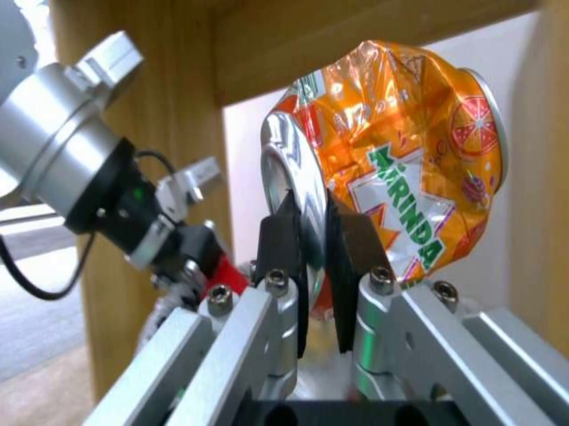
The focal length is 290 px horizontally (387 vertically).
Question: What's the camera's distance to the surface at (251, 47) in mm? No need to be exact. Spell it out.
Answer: seven hundred fourteen millimetres

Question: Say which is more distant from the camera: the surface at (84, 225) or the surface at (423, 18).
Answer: the surface at (423, 18)

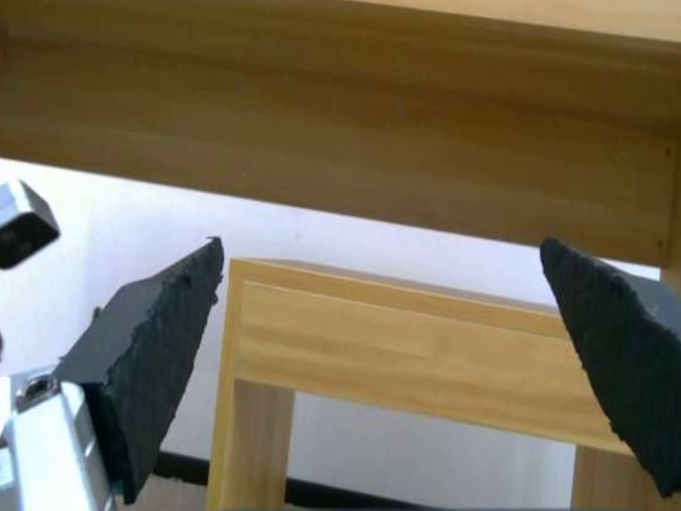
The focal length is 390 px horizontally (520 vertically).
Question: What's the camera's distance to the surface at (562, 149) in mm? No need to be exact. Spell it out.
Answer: six hundred ninety-five millimetres

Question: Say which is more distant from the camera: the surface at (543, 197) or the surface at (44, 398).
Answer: the surface at (543, 197)

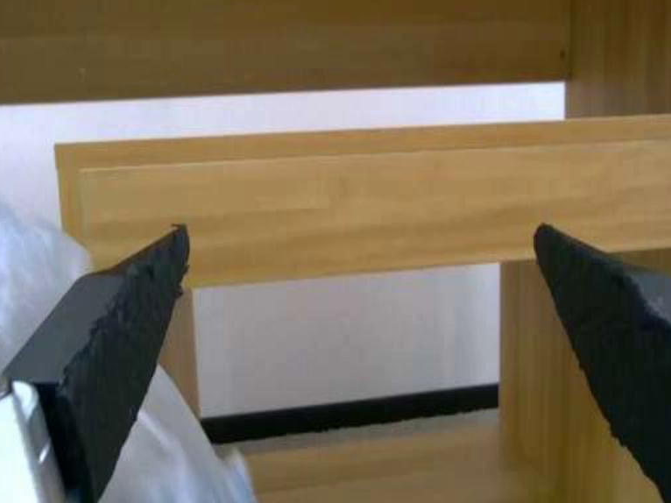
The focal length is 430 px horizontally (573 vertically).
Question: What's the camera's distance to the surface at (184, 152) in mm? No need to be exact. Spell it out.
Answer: three hundred thirty-seven millimetres

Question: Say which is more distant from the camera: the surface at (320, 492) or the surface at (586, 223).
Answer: the surface at (320, 492)

